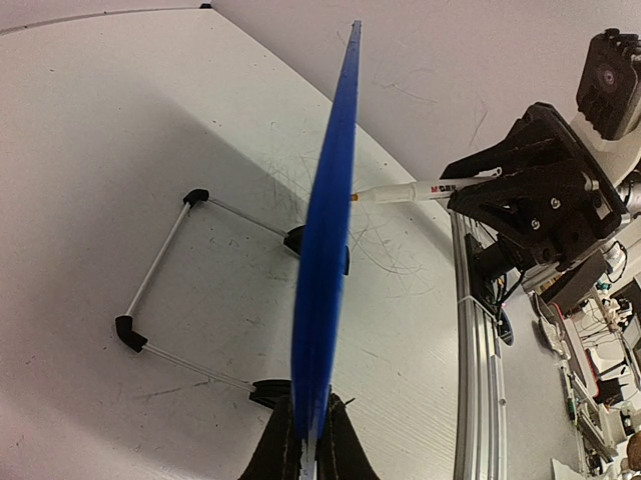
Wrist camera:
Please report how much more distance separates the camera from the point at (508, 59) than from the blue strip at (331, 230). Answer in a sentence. The point at (508, 59) is more remote from the camera than the blue strip at (331, 230) by 49.2 centimeters.
